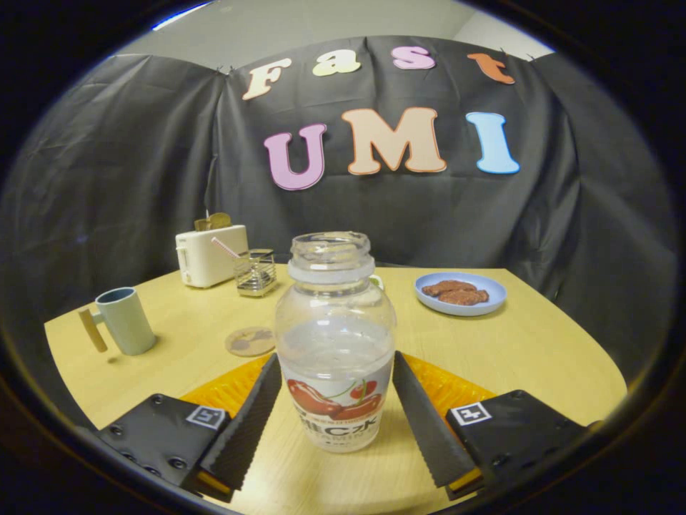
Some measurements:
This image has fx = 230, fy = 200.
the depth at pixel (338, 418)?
10.6 cm
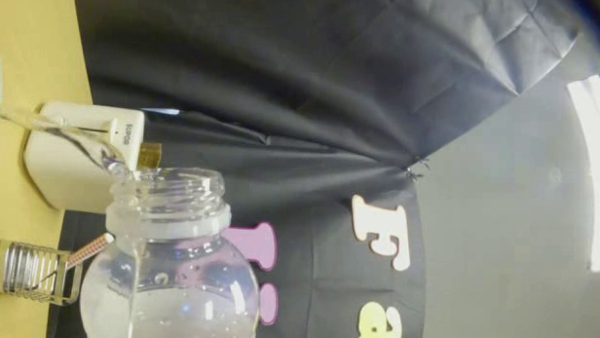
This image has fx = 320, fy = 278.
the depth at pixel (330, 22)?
90.4 cm
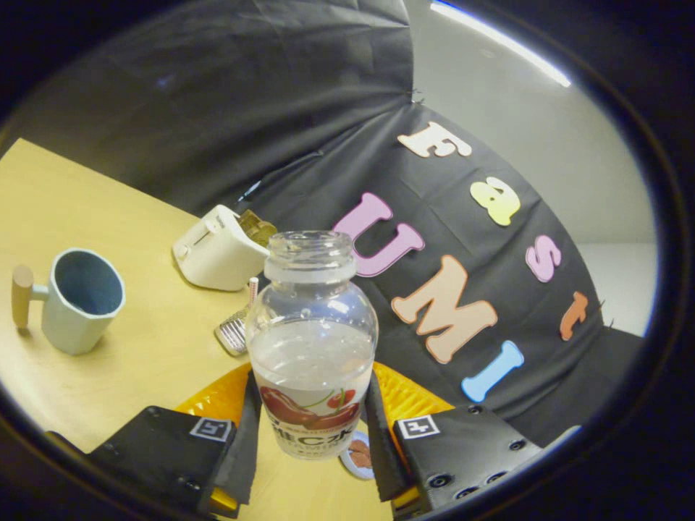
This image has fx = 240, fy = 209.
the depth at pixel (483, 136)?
106.3 cm
